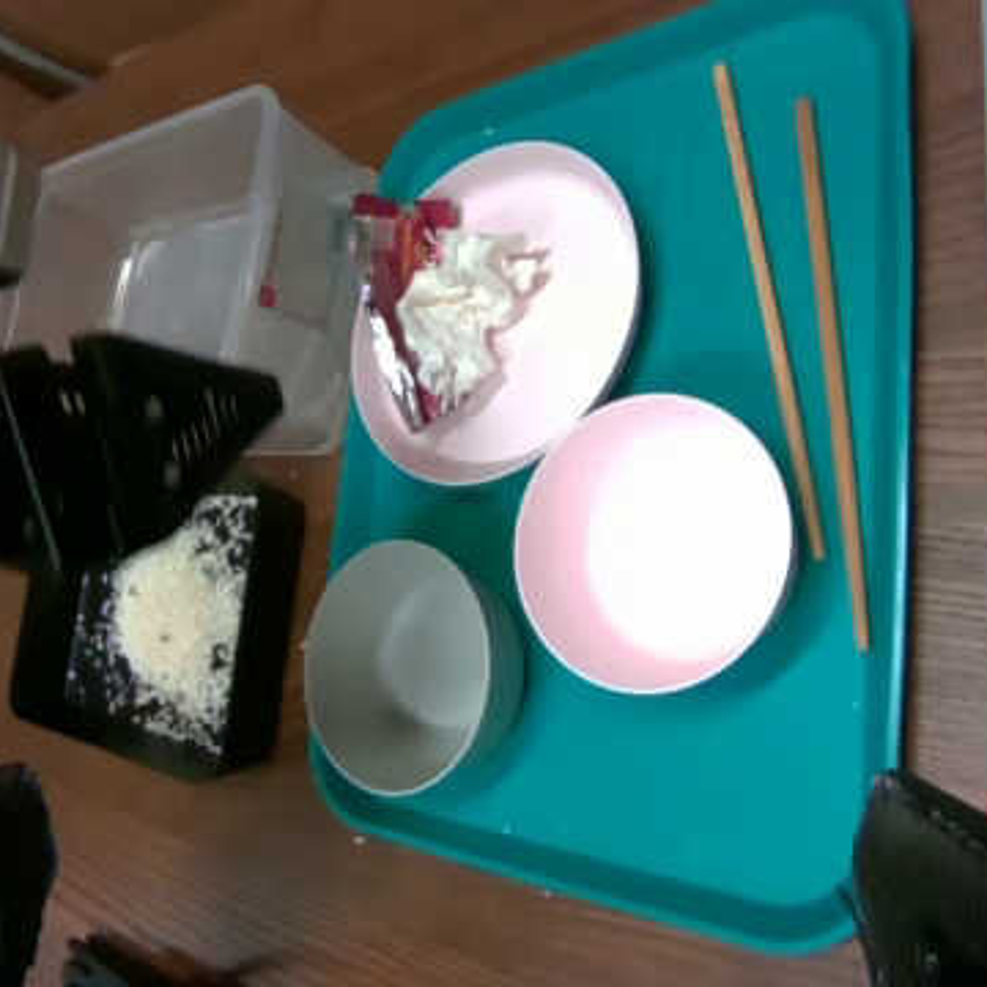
The left/right displacement of the bowl @ [656, 516] relative to the tool tip is 8.8cm right.
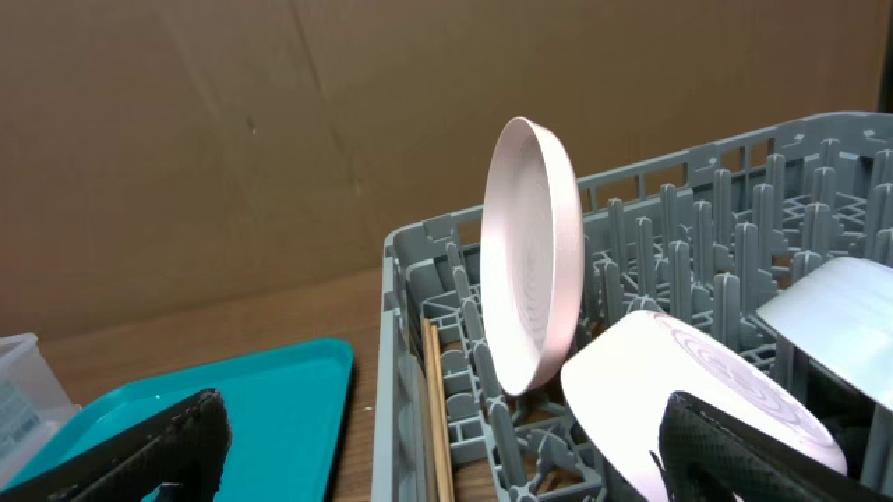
The left/right displacement of the white plate @ [532, 227] relative to the tool tip is 5.9cm right.
